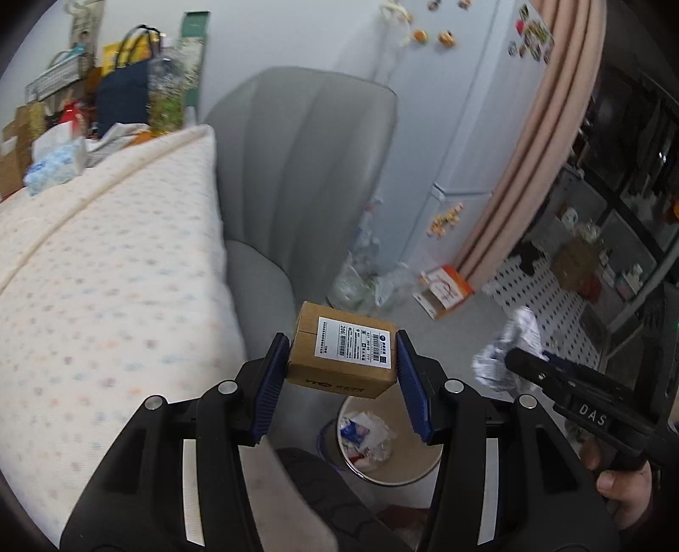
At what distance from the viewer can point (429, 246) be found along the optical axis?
3.453ft

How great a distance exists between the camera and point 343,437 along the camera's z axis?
590 mm

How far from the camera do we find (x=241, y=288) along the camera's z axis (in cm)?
56.1

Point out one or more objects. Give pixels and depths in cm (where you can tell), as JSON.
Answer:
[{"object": "round beige trash bin", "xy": [408, 463], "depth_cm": 47.7}, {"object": "dotted cream cushion", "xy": [106, 276]}, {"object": "fridge", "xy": [458, 106], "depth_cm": 65.3}, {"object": "small brown cardboard box", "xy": [342, 355], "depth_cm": 10.4}, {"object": "grey armchair", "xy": [297, 170], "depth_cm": 50.3}]

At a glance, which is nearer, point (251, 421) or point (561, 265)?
point (251, 421)

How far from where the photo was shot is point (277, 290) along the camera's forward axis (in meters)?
0.579

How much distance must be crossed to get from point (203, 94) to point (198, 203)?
0.748 m

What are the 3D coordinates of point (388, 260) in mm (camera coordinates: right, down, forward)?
(220, -56, 1164)

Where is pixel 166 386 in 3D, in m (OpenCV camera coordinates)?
(-0.116, 0.076, 0.134)

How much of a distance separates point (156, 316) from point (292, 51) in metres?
1.010

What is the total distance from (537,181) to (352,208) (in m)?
0.986

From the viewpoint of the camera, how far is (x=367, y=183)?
1.213 ft

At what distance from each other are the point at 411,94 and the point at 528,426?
1.034 metres

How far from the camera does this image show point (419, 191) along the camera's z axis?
3.021ft

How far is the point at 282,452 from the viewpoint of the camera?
1.093 ft

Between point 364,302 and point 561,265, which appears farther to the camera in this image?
point 561,265

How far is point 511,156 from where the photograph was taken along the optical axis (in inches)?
35.31

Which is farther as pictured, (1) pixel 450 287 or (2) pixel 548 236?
(2) pixel 548 236
